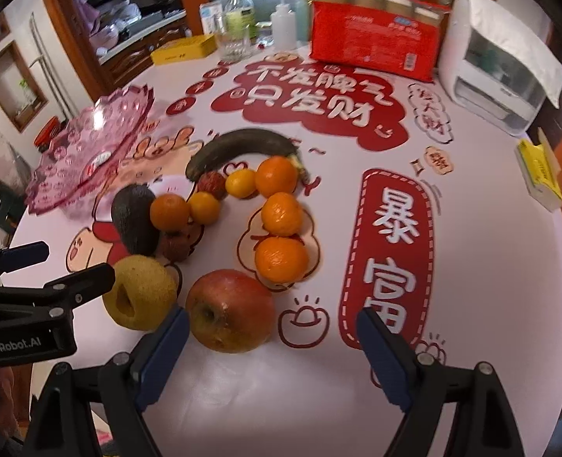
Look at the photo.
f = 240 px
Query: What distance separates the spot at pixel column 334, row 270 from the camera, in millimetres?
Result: around 218 mm
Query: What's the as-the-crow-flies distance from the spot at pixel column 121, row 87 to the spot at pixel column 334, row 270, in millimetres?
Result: around 1592 mm
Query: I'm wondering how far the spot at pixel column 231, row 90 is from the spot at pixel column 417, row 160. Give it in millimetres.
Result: around 336 mm
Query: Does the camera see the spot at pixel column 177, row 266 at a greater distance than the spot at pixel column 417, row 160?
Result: no
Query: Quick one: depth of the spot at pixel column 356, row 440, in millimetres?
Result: around 140 mm
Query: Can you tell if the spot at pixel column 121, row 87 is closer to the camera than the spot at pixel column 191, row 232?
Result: no
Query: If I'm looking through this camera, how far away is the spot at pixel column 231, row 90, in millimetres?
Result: around 381 mm
